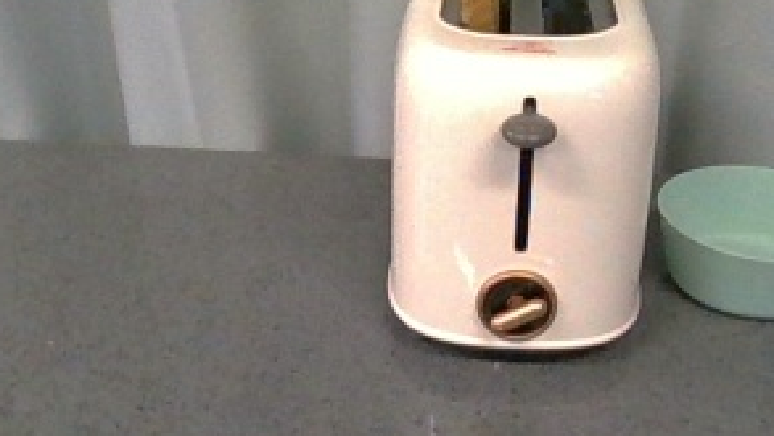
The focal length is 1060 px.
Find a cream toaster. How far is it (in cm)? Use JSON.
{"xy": [527, 125], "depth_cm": 46.0}
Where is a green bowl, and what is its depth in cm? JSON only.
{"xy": [743, 270], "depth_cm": 57.0}
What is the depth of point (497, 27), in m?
0.54
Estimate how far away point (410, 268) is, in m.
0.54
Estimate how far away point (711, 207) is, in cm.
66.3
